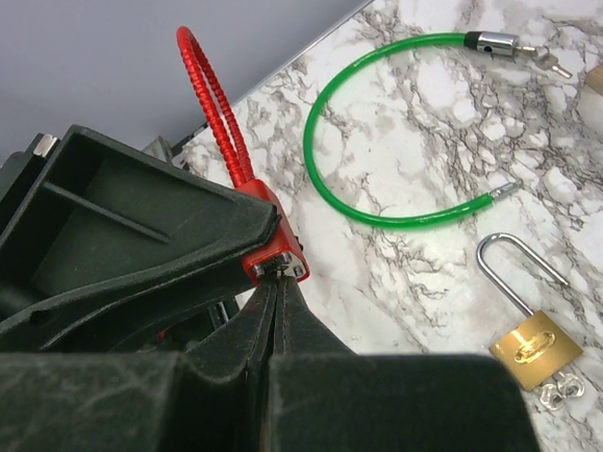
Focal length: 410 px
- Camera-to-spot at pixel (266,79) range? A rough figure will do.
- 657 mm
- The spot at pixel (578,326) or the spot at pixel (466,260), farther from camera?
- The spot at pixel (466,260)
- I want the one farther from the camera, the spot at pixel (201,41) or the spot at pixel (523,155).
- The spot at pixel (201,41)
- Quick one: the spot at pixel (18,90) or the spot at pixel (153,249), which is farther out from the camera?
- The spot at pixel (18,90)
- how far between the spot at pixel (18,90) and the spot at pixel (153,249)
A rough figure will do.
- 566 mm
